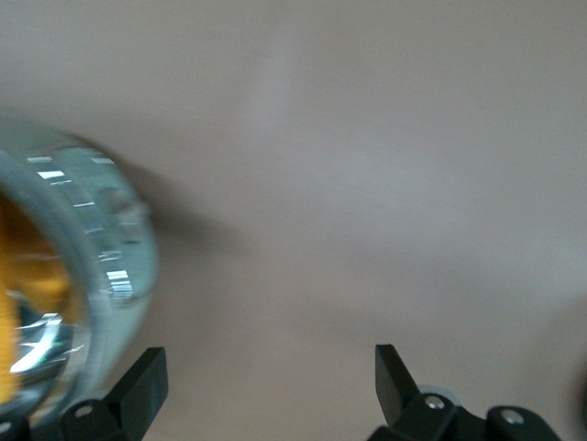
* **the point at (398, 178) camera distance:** 363 mm
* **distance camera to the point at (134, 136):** 313 mm
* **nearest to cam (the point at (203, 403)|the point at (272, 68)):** the point at (272, 68)
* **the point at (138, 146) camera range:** 316 mm
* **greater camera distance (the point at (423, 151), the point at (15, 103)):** the point at (423, 151)
